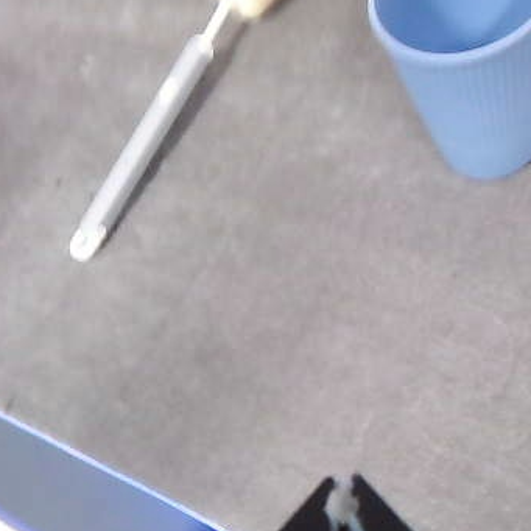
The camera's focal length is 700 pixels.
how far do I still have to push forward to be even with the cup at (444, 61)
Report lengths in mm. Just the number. 195
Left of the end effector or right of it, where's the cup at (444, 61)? right
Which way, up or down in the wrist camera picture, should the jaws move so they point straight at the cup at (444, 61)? up
